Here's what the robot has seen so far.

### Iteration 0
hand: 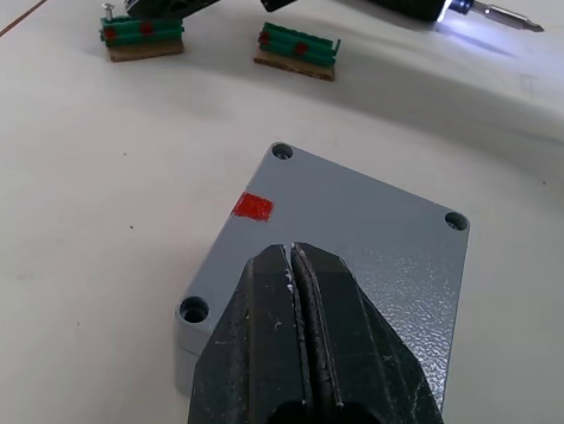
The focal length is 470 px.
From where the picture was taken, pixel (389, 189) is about 0.160 metres away.
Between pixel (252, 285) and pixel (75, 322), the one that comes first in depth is pixel (252, 285).

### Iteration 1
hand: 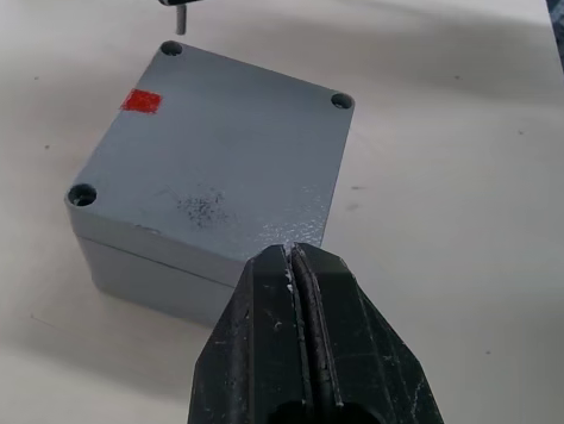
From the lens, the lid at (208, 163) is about 0.135 metres away.
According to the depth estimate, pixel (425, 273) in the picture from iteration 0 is 0.138 metres from the camera.
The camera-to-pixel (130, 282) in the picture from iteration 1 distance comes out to 0.140 metres.

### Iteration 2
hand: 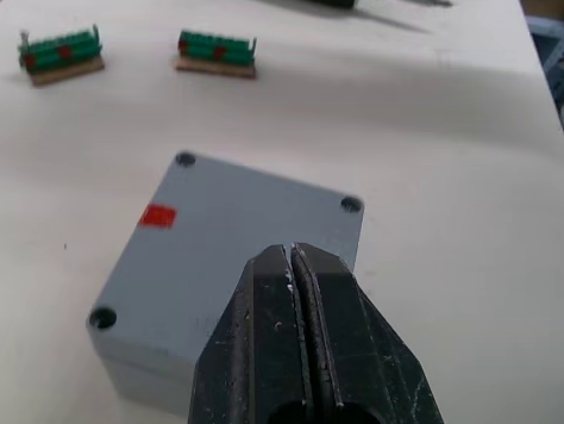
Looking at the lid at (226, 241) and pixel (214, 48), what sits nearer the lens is the lid at (226, 241).

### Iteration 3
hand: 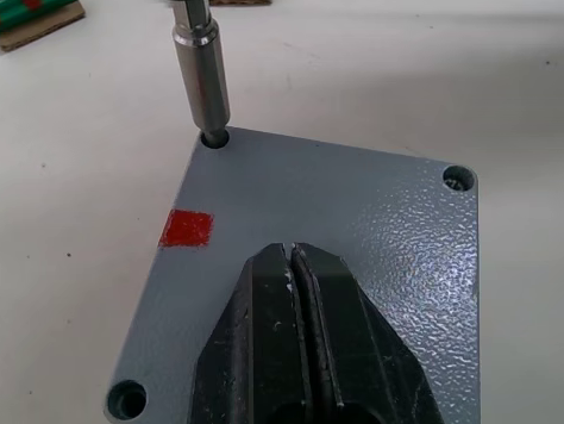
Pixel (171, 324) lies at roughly 0.096 metres from the camera.
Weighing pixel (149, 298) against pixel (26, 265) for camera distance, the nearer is pixel (149, 298).

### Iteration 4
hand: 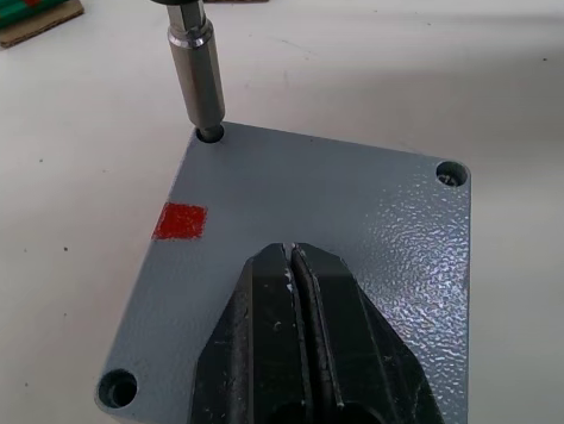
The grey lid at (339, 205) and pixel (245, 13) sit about 0.144 metres from each other.

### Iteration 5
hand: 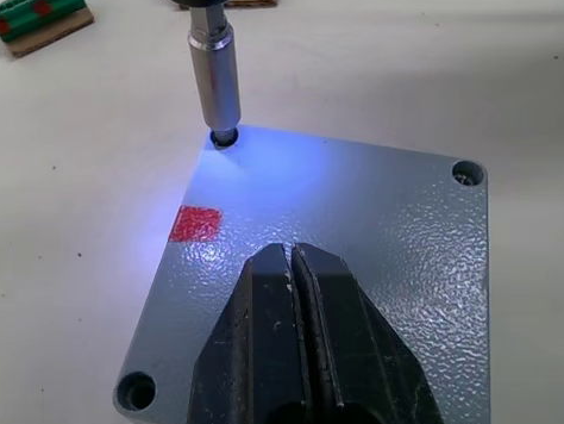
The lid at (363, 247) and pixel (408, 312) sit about 0.018 metres from each other.
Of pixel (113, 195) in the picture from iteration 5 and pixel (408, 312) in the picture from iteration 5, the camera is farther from pixel (113, 195) in the picture from iteration 5.
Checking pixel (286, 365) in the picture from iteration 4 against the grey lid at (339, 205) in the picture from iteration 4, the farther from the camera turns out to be the grey lid at (339, 205) in the picture from iteration 4.
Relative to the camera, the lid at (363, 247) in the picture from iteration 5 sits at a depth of 0.110 metres.
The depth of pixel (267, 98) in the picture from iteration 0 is 0.255 metres.
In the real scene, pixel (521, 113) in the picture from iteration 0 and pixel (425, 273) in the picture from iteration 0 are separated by 0.209 metres, point to point.
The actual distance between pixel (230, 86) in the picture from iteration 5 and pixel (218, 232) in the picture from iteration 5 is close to 0.036 metres.
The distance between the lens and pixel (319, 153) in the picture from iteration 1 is 0.138 metres.
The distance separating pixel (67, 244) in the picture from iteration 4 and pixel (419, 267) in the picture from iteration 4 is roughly 0.111 metres.
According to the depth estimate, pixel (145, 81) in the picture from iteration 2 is 0.267 metres from the camera.
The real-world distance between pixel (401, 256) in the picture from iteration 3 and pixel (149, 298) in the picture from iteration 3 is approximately 0.057 metres.
